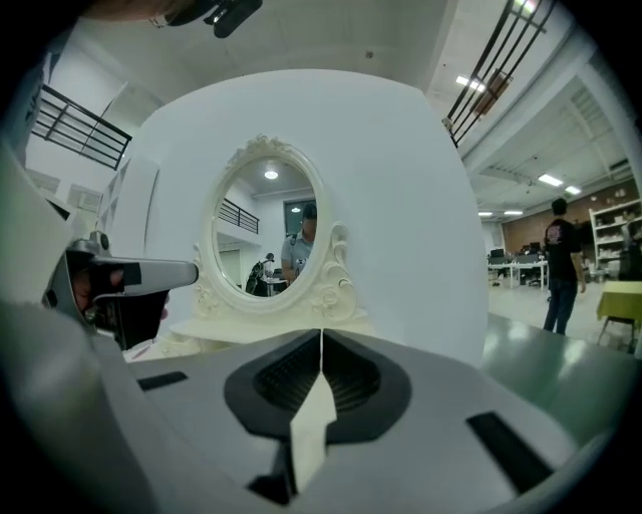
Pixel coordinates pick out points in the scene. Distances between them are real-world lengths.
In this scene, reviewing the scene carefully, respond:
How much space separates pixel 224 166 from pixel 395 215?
0.709 m

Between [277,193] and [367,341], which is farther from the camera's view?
[277,193]

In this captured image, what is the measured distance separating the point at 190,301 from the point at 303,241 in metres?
0.634

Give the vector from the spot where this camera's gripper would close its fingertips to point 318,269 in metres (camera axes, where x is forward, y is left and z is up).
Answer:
(0.342, 0.000, 0.007)

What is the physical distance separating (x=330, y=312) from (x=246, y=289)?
31.7 cm

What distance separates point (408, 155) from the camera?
47.5cm

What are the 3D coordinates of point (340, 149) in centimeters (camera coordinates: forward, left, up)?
(49.2, -7.3, 38.9)

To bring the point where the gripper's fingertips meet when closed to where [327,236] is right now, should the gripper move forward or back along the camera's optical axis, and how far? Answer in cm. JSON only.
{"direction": "forward", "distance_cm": 34.9}

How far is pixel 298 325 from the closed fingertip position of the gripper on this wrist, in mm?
391

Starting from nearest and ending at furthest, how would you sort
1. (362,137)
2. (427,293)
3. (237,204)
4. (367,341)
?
1. (367,341)
2. (427,293)
3. (362,137)
4. (237,204)

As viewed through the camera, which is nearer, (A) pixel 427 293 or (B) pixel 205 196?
(A) pixel 427 293

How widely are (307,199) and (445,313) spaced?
63.0 centimetres

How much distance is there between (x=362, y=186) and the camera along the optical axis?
18.59 inches

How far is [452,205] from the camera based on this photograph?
44.7cm

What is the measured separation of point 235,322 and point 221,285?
14.4 cm

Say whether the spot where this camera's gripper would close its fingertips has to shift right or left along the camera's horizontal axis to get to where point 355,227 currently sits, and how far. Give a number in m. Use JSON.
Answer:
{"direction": "right", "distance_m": 0.116}

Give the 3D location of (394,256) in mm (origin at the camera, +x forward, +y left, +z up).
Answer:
(445, -231, -8)

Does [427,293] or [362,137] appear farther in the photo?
[362,137]

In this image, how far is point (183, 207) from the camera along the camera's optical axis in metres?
0.603

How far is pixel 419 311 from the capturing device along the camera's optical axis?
42.2 centimetres

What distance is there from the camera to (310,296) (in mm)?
451

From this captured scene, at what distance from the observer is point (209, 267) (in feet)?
1.621

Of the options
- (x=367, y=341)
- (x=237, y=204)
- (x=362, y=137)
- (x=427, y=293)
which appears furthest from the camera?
(x=237, y=204)

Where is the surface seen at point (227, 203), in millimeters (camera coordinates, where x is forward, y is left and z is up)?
(563, 397, 215)

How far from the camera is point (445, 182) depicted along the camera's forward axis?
45.7 centimetres

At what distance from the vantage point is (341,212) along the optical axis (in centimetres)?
46.8

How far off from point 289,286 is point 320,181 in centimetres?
36.5
